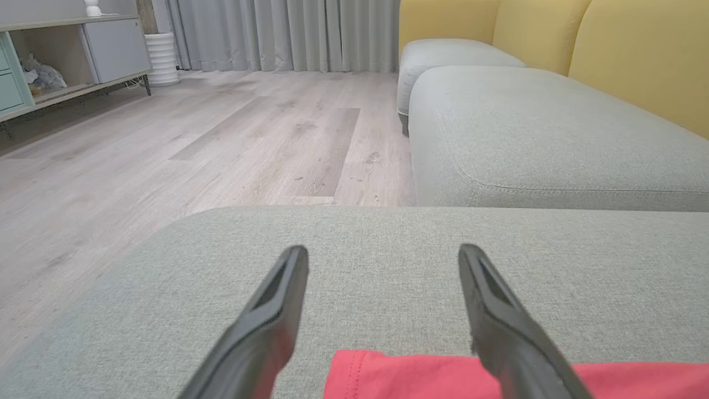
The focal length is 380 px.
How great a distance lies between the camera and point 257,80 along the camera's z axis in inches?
126.13

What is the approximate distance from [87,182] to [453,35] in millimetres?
2326

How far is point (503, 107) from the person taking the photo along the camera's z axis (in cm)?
81.6

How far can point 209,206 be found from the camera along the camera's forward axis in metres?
1.224

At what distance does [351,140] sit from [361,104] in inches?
27.47

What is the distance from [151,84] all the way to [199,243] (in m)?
3.047

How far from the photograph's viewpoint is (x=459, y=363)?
19.5 cm

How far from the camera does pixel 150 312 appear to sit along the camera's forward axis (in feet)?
0.920

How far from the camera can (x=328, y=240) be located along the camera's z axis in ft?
1.157

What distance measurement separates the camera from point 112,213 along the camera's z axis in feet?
3.914

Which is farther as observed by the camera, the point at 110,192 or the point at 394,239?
the point at 110,192

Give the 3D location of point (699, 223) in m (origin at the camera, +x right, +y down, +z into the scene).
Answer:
(0.357, 0.024, 0.354)

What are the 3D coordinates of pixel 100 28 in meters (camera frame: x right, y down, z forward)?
(-1.393, -0.936, 2.201)

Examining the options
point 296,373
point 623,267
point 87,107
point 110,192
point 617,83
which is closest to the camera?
point 296,373

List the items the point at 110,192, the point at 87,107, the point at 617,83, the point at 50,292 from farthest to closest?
the point at 87,107
the point at 110,192
the point at 617,83
the point at 50,292

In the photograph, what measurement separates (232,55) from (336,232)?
3.660 metres

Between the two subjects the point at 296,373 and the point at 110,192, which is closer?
the point at 296,373

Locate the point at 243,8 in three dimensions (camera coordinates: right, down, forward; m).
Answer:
(-0.947, -1.644, 3.427)

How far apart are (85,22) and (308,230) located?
2401 millimetres

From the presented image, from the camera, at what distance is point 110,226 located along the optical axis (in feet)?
3.713

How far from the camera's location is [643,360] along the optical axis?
0.659ft

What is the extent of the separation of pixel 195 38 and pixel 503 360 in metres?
4.036

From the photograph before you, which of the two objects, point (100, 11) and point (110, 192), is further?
point (100, 11)
